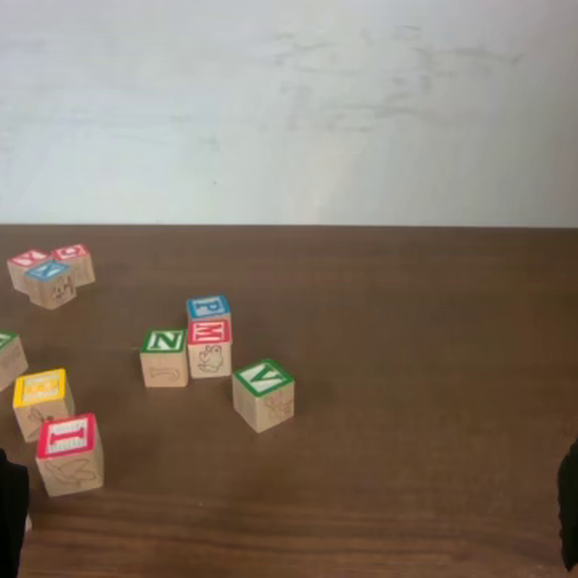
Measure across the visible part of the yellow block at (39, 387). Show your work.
Real size ≈ 3.0 cm
Endpoints: (16, 392), (64, 382)
Size in pixels = sqrt((64 - 16)^2 + (392 - 382)^2) = 49 px
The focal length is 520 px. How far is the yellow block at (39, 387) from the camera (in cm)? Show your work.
Distance = focal length * real size / size in pixels = 520 * 3.0 / 49 = 31.8 cm
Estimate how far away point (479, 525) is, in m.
0.28
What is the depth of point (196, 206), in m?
0.63
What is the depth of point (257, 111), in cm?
57.2
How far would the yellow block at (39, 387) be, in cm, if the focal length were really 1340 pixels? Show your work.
Distance = focal length * real size / size in pixels = 1340 * 3.0 / 49 = 82.0 cm
